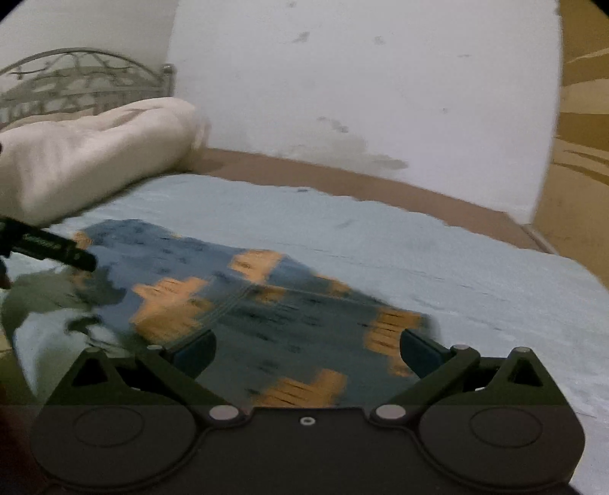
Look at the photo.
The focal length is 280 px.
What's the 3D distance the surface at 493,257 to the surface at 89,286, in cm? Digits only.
61.7
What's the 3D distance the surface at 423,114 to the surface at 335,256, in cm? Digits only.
113.2
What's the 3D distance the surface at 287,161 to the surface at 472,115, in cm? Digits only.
95.2
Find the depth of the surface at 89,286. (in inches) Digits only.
8.8
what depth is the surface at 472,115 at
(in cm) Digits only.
105.6
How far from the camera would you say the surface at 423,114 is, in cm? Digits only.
114.4
